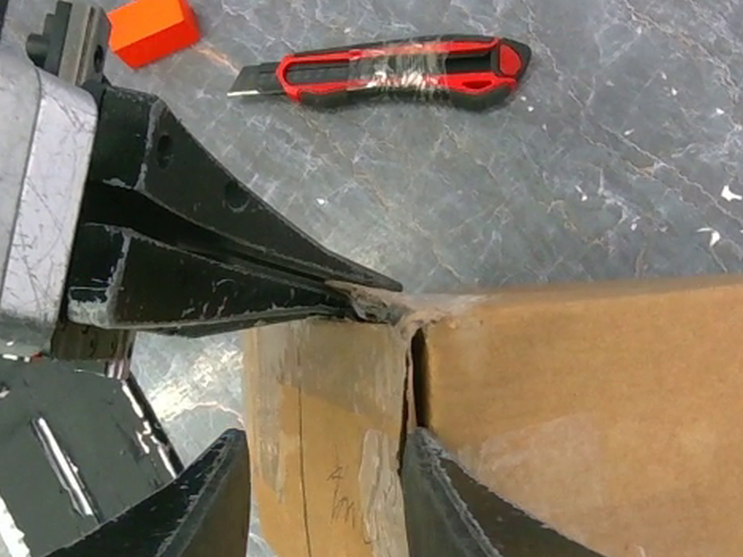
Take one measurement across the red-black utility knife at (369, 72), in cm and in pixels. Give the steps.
Real size ~ 16.9 cm
Edge pixels: (240, 72), (523, 72)
Apparent size = 523 - 240 = 283 px
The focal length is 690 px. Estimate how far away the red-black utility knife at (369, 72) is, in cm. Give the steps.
Depth = focal length * real size / apparent size = 690 * 16.9 / 283 = 41.2 cm
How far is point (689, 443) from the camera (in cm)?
16.6
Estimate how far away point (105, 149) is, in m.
0.146
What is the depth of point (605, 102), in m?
0.387
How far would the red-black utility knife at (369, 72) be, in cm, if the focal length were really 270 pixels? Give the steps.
Depth = focal length * real size / apparent size = 270 * 16.9 / 283 = 16.1 cm
